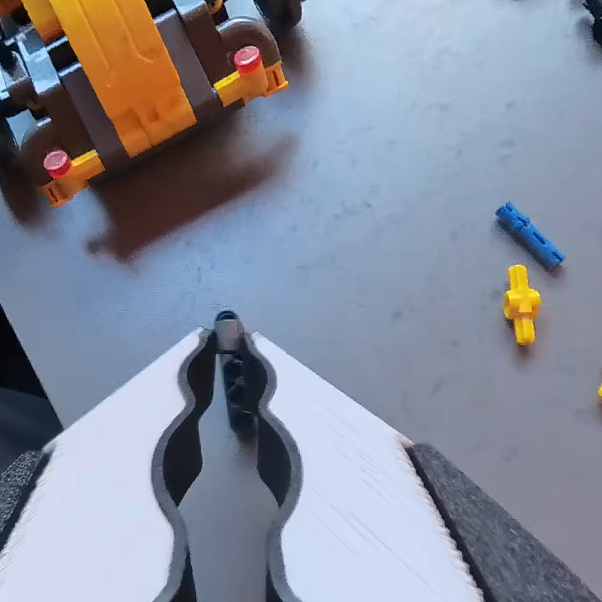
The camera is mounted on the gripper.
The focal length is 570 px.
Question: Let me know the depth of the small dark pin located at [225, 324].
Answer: 5.9 inches

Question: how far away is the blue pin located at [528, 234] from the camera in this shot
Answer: 7.1 inches

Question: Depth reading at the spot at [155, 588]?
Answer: 2.6 inches

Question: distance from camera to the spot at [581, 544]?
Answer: 5.9 inches

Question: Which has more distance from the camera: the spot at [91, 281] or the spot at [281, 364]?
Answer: the spot at [91, 281]

